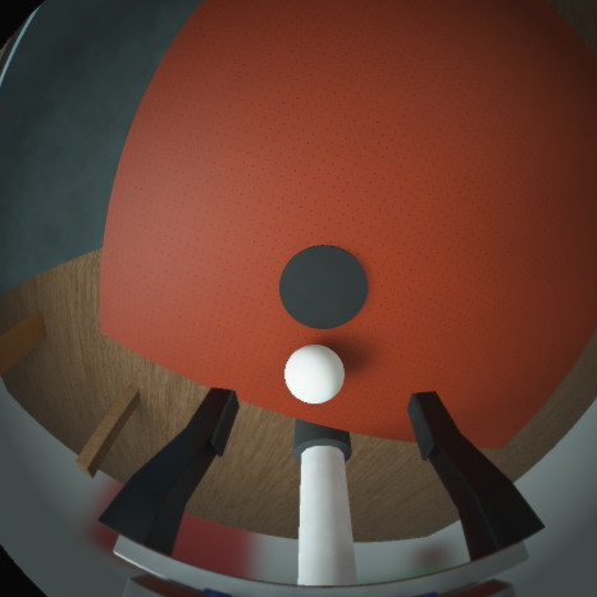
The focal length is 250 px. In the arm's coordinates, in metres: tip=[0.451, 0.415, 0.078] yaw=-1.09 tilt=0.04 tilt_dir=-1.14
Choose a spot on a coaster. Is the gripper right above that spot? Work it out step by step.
Coaster: pixel (323, 287)
Going straight down, the gripper lands at: (318, 272)
Error right in the picture ≈ 0.005 m
Error up in the picture ≈ -0.015 m
Picture right, in the arm's axes = (cos(yaw), sin(yaw)) = (cos(-1.09), sin(-1.09)) = (0.462, -0.887)
Picture up, in the arm's axes = (-sin(yaw), cos(yaw)) = (0.887, 0.462)
Move = error right * picture right + error up * picture up = 0.005 * (0.462, -0.887) + (-0.015) * (0.887, 0.462) = (-0.011, -0.011) m
Goal = tip + move = (0.451, 0.415) + (-0.011, -0.011) = (0.440, 0.404) m
Length of the move = sqrt((-0.011)^2 + (-0.011)^2) = 0.016 m
Lined up (within 0.02 m)? 0.016 < 0.02, so yes
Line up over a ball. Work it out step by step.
Ball: pixel (314, 373)
Going straight down, the gripper lands at: (318, 272)
Error right in the picture ≈ -0.004 m
Error up in the picture ≈ -0.080 m
Picture right, in the arm's axes = (cos(yaw), sin(yaw)) = (cos(-1.09), sin(-1.09)) = (0.462, -0.887)
Picture up, in the arm's axes = (-sin(yaw), cos(yaw)) = (0.887, 0.462)
Move = error right * picture right + error up * picture up = -0.004 * (0.462, -0.887) + (-0.080) * (0.887, 0.462) = (-0.073, -0.033) m
Goal = tip + move = (0.451, 0.415) + (-0.073, -0.033) = (0.378, 0.382) m
Length of the move = sqrt((-0.073)^2 + (-0.033)^2) = 0.080 m
Lined up already (within 0.02 m)? 0.080 >= 0.02, so no
